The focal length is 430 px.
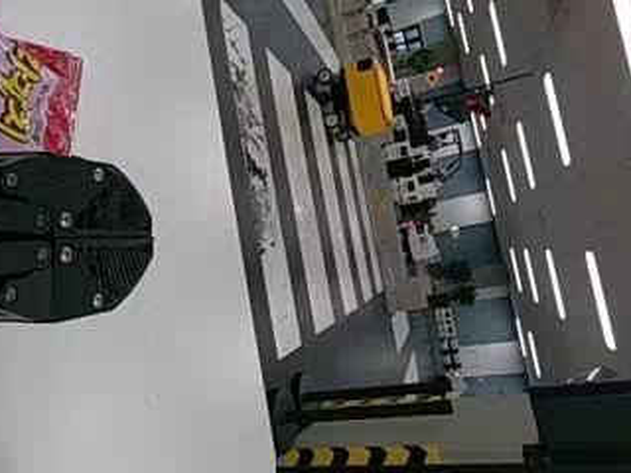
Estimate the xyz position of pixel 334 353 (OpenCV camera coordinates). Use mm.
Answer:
(144, 955, 3506)

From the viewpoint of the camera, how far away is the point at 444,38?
1498.3cm

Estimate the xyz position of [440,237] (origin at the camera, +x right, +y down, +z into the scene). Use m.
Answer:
(4.343, 0.035, 15.345)

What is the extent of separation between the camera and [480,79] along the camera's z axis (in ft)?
37.084

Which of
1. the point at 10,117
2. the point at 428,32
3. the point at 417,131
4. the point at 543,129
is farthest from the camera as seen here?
the point at 428,32

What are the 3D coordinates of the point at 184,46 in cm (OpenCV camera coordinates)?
(-17.7, -25.6, 56.1)

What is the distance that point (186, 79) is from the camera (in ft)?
1.806

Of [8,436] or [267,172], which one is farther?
[267,172]

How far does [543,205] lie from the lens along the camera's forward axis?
7.761 metres

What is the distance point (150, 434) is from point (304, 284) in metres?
2.762

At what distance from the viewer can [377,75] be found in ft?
14.649

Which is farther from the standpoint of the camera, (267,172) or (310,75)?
(310,75)

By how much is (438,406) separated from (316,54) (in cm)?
430.2

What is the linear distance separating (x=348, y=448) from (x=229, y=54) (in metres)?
2.372

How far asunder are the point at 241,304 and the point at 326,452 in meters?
1.964

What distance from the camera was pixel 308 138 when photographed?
4.011m

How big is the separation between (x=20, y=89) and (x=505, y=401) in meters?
2.906

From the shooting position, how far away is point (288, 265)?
2.906m

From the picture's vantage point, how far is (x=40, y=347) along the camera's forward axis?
28.3cm

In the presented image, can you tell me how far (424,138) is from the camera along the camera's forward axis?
32.561ft

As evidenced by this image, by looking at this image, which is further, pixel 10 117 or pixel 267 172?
pixel 267 172

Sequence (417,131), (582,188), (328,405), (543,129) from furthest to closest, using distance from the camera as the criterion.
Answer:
(417,131) > (543,129) > (582,188) > (328,405)

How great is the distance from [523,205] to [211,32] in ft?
28.129
